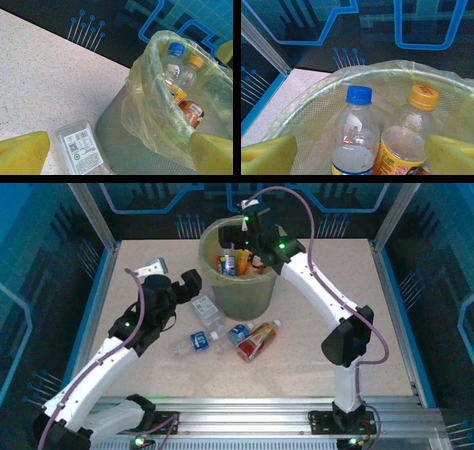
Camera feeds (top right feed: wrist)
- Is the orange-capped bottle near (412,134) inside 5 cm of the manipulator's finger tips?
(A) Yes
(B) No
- B
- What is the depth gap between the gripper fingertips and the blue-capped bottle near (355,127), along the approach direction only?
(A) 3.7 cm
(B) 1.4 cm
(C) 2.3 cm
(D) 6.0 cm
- D
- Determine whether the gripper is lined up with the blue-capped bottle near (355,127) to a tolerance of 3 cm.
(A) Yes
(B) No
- B
